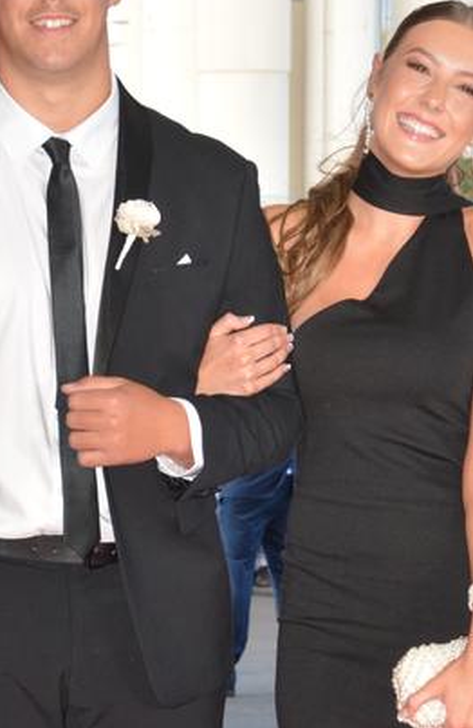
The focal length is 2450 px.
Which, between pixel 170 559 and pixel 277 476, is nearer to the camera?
pixel 170 559

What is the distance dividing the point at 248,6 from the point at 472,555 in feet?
217

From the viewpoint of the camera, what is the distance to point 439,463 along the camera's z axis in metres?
3.70

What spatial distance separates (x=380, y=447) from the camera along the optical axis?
371cm

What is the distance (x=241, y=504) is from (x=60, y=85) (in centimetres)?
615

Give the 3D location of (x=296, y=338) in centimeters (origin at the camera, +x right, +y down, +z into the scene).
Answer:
(9, -4, 380)

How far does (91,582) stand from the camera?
11.6 feet

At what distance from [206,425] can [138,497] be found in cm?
15

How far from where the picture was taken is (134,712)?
354cm

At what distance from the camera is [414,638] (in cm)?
369

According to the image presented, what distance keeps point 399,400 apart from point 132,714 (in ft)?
2.06

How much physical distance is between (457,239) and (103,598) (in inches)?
31.3

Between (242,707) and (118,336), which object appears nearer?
(118,336)

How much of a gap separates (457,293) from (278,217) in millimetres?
387

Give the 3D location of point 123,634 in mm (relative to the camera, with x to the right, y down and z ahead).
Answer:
(-164, 392, 3532)

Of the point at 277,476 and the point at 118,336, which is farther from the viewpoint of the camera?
the point at 277,476

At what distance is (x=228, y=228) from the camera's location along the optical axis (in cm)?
366

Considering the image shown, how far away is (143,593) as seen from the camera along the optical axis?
11.5 ft

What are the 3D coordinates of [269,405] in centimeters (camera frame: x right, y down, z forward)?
(5, 6, 362)

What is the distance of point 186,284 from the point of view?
361 cm

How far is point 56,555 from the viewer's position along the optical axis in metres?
3.50
